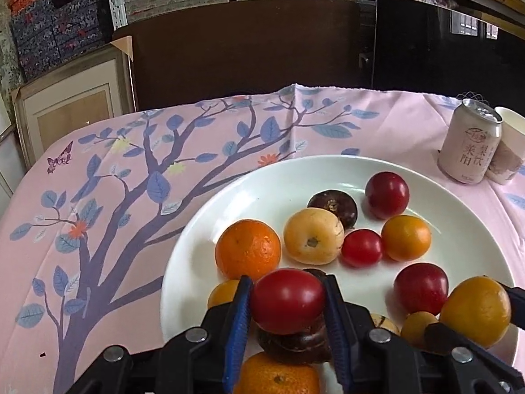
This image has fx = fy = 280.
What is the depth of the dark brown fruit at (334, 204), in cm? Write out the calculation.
Real size ≈ 3.8 cm
Endpoints: (316, 194), (357, 217)
Size in pixels = √((357 − 316)² + (217 − 194)²) = 47 px
Depth = focal length × real size ÷ size in pixels = 280 × 3.8 ÷ 47 = 22.6 cm
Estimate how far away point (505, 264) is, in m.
0.17
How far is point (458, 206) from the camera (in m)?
0.21
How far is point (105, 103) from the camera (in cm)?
78.4
